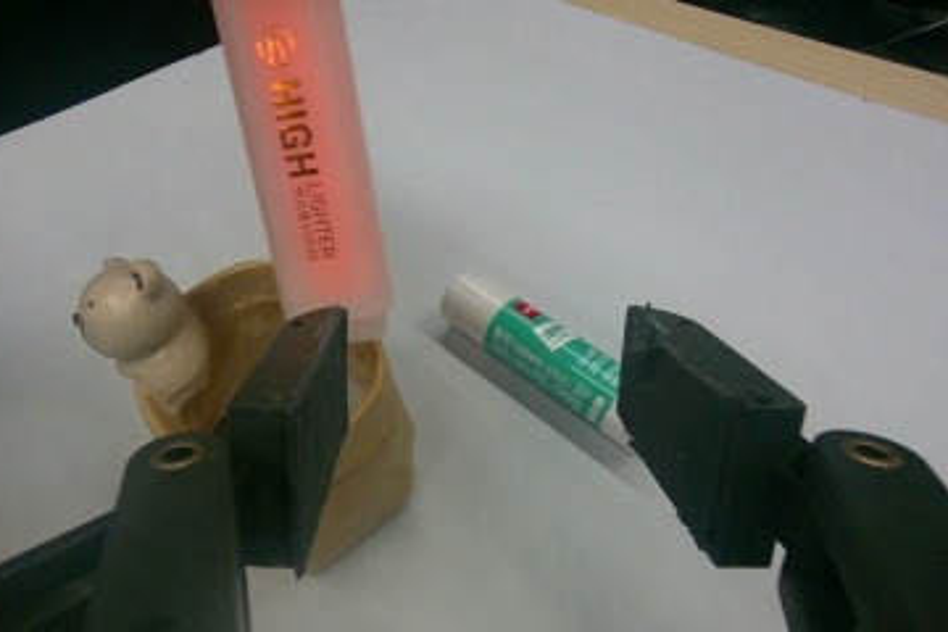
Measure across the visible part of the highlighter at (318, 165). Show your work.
Physical span: about 2.4 cm
Opposite edges: (254, 177), (368, 156)
Span in the image = sqrt((368 - 254)^2 + (177 - 156)^2) = 116 px
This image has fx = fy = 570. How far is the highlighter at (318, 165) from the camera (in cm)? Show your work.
Depth = focal length * physical span / span in the image = 570 * 2.4 / 116 = 11.8 cm
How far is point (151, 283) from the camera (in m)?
0.143
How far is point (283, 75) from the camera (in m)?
0.111
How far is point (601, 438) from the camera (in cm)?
21.7
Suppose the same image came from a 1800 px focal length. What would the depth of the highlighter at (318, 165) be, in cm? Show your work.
Depth = focal length * physical span / span in the image = 1800 * 2.4 / 116 = 37.2 cm
